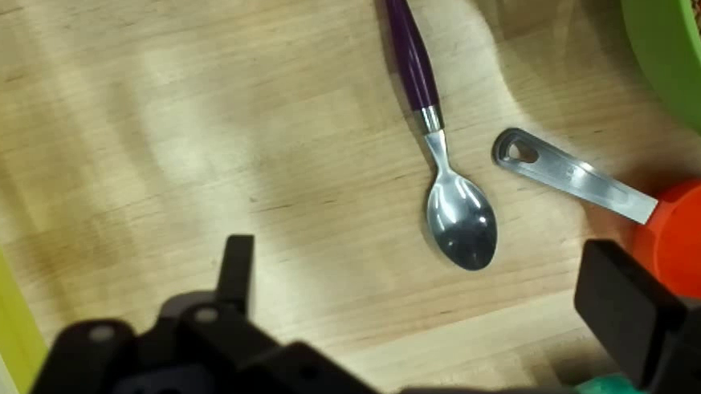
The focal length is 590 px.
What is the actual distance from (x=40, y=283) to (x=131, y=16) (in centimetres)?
14.1

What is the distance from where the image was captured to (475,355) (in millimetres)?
315

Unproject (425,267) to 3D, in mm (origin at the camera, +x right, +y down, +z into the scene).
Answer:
(38, 36, 305)

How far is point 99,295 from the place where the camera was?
29.3 centimetres

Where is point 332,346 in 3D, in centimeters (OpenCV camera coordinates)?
(-1.0, 7.8, 30.7)

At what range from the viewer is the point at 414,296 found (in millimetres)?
306

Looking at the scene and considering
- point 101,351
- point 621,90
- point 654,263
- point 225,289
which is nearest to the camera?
point 101,351

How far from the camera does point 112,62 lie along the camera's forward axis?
0.277 meters

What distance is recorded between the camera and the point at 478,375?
0.316m

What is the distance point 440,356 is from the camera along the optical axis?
0.313m

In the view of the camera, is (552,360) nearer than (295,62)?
No

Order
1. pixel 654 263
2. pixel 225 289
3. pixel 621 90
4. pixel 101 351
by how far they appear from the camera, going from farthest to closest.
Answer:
1. pixel 621 90
2. pixel 654 263
3. pixel 225 289
4. pixel 101 351

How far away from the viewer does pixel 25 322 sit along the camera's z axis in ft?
0.878

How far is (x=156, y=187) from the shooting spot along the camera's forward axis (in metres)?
0.287

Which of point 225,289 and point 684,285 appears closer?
point 225,289

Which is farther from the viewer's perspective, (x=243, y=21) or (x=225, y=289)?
(x=243, y=21)

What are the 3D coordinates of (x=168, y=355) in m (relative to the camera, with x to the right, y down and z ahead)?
(-0.034, 0.030, 0.108)

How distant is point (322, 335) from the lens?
0.306 m

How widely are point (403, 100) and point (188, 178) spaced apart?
113 millimetres

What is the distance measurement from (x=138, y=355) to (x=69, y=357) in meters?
0.013

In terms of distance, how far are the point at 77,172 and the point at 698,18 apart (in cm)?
30.2

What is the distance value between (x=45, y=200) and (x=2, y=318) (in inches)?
2.47

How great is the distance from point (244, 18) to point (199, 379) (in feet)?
0.685
